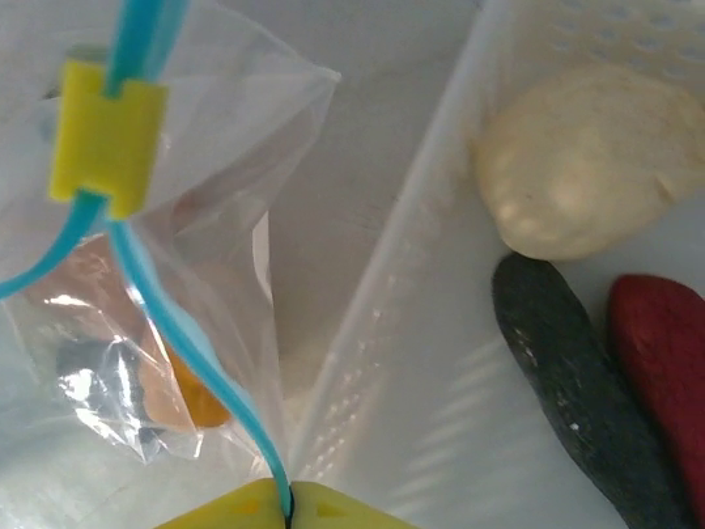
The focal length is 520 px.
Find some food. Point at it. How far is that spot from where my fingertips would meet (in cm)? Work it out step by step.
Where the fingertips would meet: at (288, 510), depth ≈ 9.3 cm
Food: at (598, 149), depth ≈ 17.3 cm
Forward = object depth − fingertip depth = 17.3 − 9.3 = 8.0 cm
Right of the fingertips ≈ 10.7 cm
Down from the fingertips ≈ -9.2 cm
Distance = √(forward² + right² + down²) = √(8.0² + 10.7² + (-9.2)²) = 16.2 cm
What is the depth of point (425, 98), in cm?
25.8
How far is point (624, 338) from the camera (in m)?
0.204
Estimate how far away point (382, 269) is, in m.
0.199
